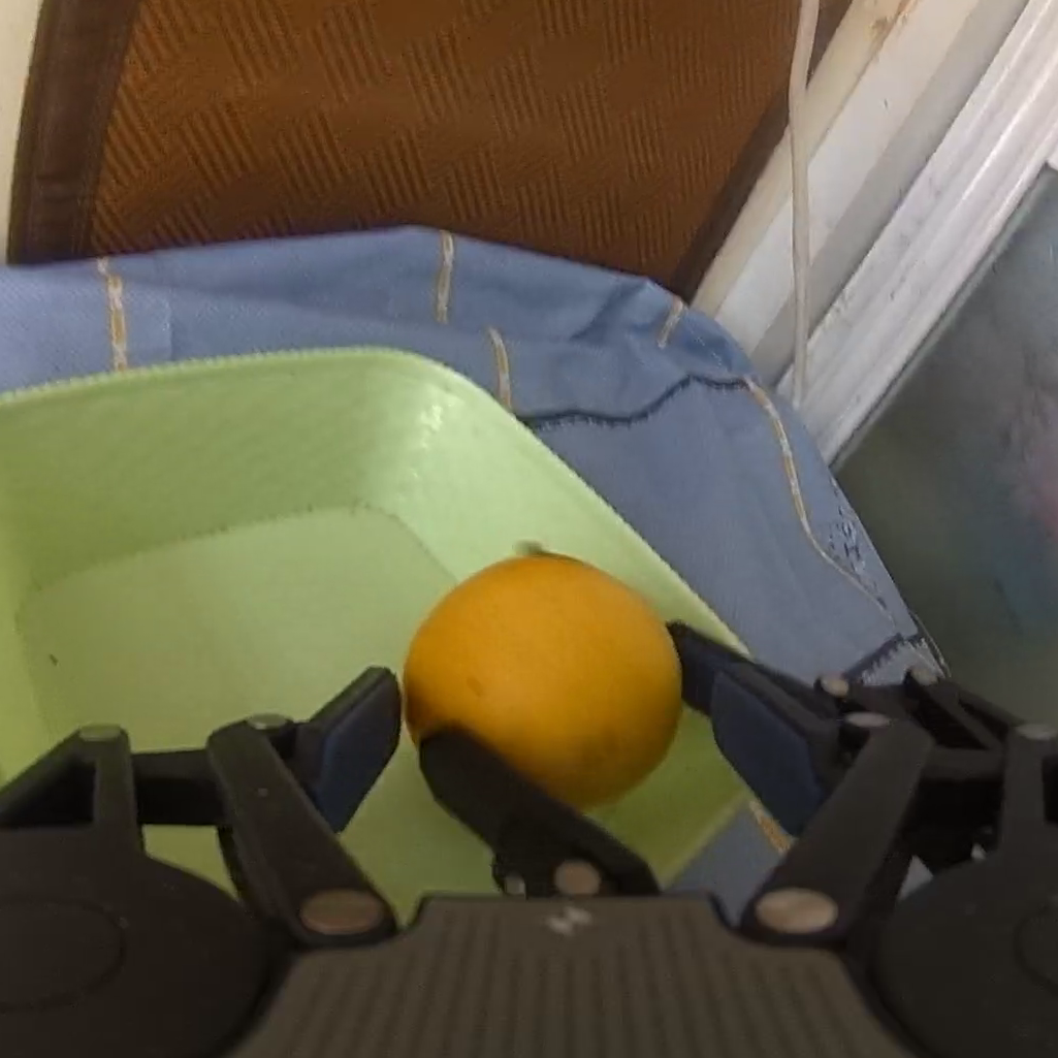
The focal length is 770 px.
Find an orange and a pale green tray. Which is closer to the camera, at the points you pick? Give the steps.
Orange: at (540, 658), depth ≈ 13.7 cm
Pale green tray: at (185, 550), depth ≈ 20.5 cm
Depths: 13.7 < 20.5
Closer: orange
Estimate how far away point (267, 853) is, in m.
0.067
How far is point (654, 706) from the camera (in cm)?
14.1
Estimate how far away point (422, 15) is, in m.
0.253
